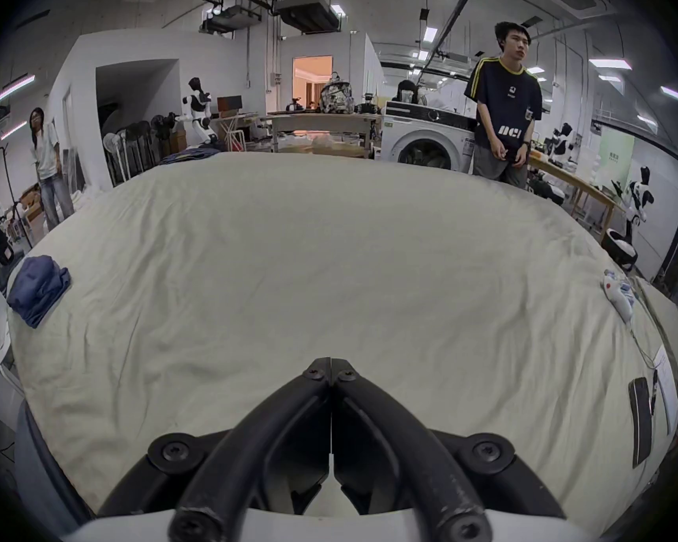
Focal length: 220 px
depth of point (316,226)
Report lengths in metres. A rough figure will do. Point (316,226) sits 0.39 m from the camera.
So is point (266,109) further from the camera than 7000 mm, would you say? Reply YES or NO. NO.
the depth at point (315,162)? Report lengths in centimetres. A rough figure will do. Seen from the camera, point (315,162) lies at a depth of 75 cm.
